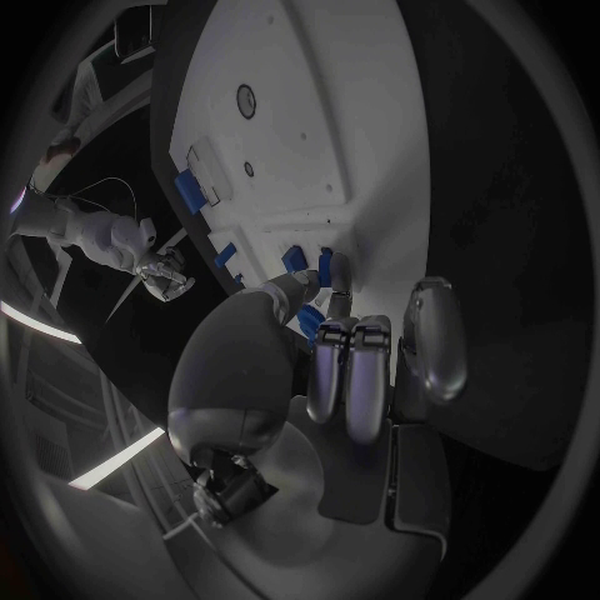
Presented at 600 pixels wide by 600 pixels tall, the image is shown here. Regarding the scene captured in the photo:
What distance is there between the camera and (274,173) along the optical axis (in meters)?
0.117

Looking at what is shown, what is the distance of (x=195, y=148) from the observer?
5.48 inches

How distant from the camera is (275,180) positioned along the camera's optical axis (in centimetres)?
12.2

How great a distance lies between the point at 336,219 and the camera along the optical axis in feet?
0.396

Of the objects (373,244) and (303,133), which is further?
(373,244)

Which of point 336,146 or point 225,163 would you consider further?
point 225,163

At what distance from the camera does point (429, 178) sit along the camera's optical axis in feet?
0.208

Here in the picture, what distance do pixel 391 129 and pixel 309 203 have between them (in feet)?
0.228

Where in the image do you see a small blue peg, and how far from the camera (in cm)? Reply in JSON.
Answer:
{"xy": [325, 264], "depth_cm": 13.0}

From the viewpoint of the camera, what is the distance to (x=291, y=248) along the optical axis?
16.1cm

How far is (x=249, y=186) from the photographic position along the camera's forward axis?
14.7 centimetres

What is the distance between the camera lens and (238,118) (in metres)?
0.099

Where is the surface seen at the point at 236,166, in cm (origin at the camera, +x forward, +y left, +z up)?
(13.8, 6.4, 10.4)

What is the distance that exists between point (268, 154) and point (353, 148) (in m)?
0.064

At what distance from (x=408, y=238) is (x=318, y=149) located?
0.070 metres

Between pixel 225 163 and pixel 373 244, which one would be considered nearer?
pixel 373 244

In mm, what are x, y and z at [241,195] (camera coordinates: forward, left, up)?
(177, 72, 99)

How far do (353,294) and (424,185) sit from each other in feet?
0.350
